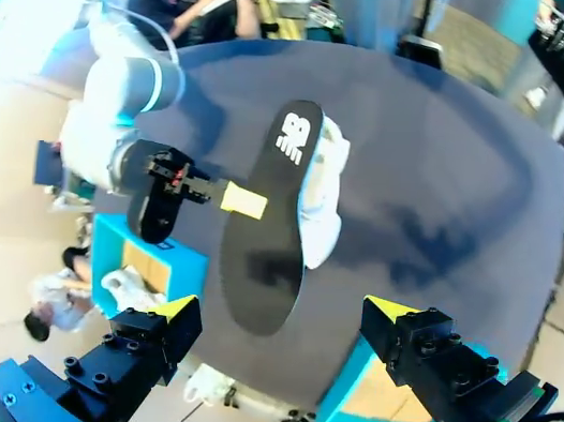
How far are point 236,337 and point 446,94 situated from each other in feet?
2.683

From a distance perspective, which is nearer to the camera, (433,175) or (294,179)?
(294,179)

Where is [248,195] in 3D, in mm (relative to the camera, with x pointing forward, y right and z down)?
(215, -32, -15)

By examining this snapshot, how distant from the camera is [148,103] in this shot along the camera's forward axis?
28.7cm

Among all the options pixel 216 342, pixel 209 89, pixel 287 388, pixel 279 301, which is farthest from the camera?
pixel 209 89

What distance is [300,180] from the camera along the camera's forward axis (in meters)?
0.214

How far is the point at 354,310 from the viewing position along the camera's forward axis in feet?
1.440

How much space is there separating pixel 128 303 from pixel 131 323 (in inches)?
24.16

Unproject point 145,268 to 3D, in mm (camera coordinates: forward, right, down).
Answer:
(607, -432, 180)

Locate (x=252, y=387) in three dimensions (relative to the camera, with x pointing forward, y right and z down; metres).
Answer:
(0.492, -0.083, 0.495)

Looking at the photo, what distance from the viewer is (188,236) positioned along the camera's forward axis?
56.5cm

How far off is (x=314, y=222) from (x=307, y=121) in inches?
7.91

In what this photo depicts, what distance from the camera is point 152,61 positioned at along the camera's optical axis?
0.852 feet

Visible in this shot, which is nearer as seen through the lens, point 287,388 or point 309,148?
point 309,148

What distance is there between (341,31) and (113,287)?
1494 mm

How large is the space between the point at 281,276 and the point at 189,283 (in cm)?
36.3

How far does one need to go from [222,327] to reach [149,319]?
21.07 inches

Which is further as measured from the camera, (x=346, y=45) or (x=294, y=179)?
(x=346, y=45)

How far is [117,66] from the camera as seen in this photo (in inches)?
8.01

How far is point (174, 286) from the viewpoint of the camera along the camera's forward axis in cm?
42.5

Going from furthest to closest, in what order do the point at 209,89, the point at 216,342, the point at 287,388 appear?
the point at 209,89 > the point at 216,342 > the point at 287,388

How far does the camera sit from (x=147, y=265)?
0.605m

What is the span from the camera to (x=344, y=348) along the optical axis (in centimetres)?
43.6
